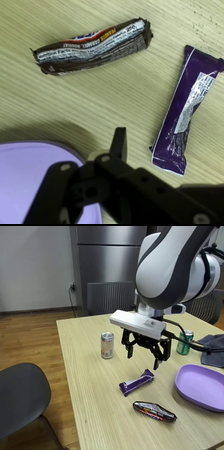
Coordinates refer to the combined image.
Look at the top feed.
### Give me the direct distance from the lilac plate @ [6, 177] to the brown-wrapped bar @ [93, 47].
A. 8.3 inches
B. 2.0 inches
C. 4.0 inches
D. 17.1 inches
A

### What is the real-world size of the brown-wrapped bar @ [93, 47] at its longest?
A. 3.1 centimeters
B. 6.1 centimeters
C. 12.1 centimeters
C

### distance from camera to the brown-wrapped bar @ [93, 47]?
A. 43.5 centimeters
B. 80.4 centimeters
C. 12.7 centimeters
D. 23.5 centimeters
D

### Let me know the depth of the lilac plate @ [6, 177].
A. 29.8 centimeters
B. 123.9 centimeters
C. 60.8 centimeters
A

